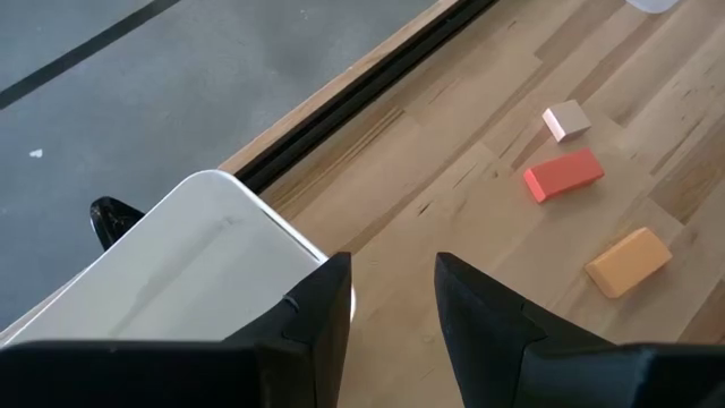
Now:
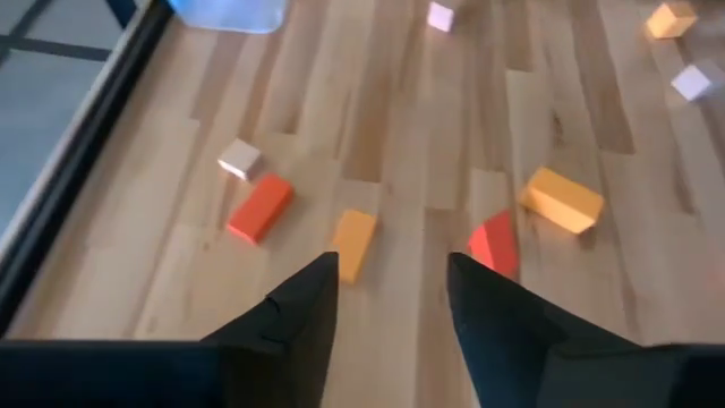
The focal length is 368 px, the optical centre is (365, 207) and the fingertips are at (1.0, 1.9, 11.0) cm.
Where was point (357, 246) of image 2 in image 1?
[640, 268]
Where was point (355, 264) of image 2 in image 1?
[631, 284]
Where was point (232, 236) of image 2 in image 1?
[521, 181]
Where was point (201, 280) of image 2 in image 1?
[477, 199]
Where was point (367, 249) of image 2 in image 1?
[646, 277]
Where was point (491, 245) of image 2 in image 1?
out of view
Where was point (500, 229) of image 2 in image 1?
out of view
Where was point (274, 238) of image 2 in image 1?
[554, 207]
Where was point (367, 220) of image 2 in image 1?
[663, 252]
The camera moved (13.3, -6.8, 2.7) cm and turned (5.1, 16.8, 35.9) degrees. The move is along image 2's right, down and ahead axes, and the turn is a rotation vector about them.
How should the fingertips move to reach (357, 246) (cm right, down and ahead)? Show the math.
Match in image 1: (640, 268)
Lens distortion: small
Corrected for the turn = (640, 268) rotated by (-5.1, -16.8, -35.9) degrees = (499, 170)
Parallax in x = 499 - 357 = 142 px
Pixels from centre = 499 - 365 = 134 px
Depth = (focal length · move right - pixels from centre · move ahead) / parallax = (368 · 13.3 - 134 · 2.7) / 142 = (4894.4 - 361.8) / 142 = 4532.6 / 142 = 31.9 cm
Right of the camera = (x - centre x) · depth / focal length = (357 - 365) · 31.9 / 368 = -0.7 cm
Down from the camera = (y - centre y) · depth / focal length = (246 - 207) · 31.9 / 368 = 3.4 cm
From the fingertips = (right, down, depth) - fingertips = (-0.7, 3.4, 31.9) - (1.0, 1.9, 11.0) = (-1.7, 1.5, 20.9) cm
Between the fingers? no
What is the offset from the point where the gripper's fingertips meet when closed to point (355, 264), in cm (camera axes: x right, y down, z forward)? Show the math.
Match in image 1: (631, 284)
Lens distortion: small
Corrected for the turn = (631, 284) rotated by (-5.1, -16.8, -35.9) degrees = (502, 185)
Parallax in x = 502 - 355 = 147 px
Pixels from centre = 502 - 365 = 137 px
Depth = (focal length · move right - pixels from centre · move ahead) / parallax = (368 · 13.3 - 137 · 2.7) / 147 = (4894.4 - 369.9) / 147 = 4524.5 / 147 = 30.8 cm
Right of the camera = (x - centre x) · depth / focal length = (355 - 365) · 30.8 / 368 = -0.8 cm
Down from the camera = (y - centre y) · depth / focal length = (264 - 207) · 30.8 / 368 = 4.8 cm
From the fingertips = (right, down, depth) - fingertips = (-0.8, 4.8, 30.8) - (1.0, 1.9, 11.0) = (-1.8, 2.9, 19.8) cm
Between the fingers? no
